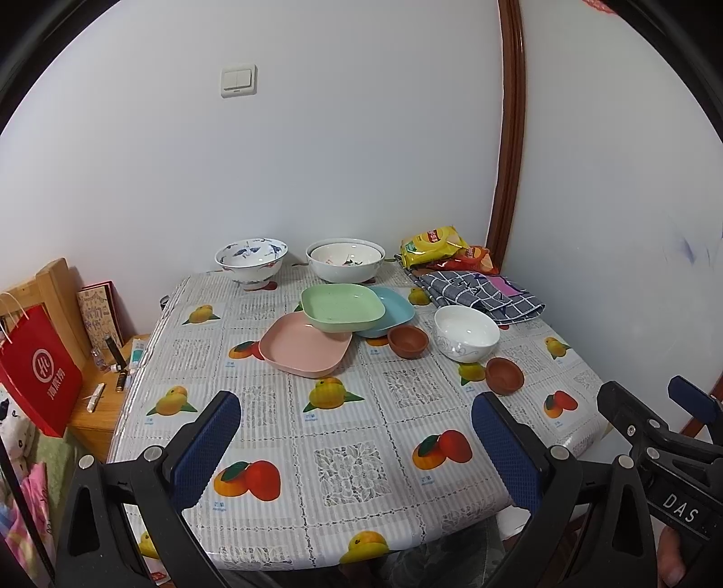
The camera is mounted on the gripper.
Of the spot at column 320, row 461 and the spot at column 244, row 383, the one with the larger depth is the spot at column 244, row 383.
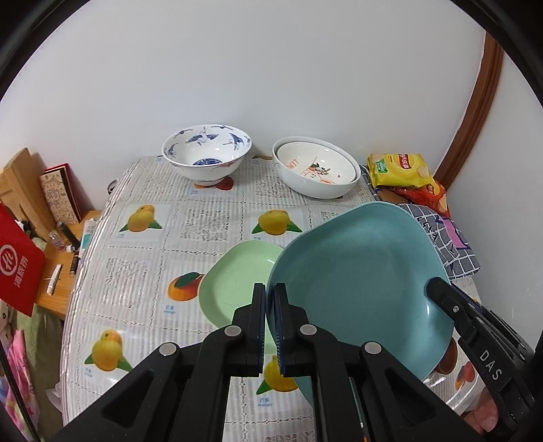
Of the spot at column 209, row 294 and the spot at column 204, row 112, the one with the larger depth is the spot at column 204, row 112.
